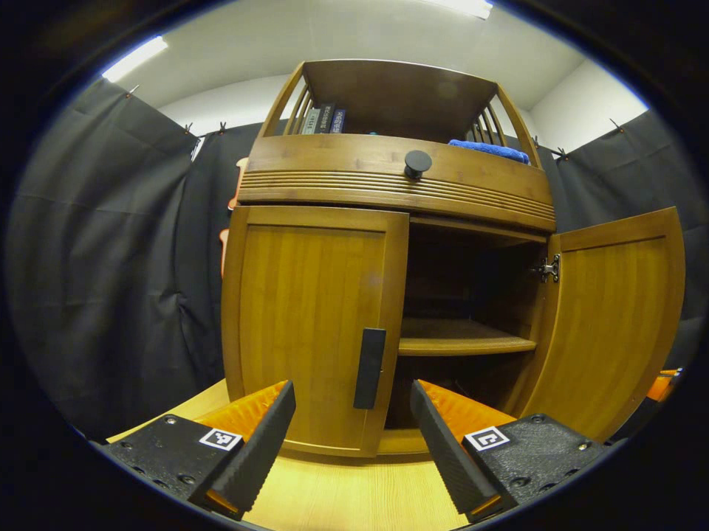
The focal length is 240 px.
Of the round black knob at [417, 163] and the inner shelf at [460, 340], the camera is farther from the inner shelf.
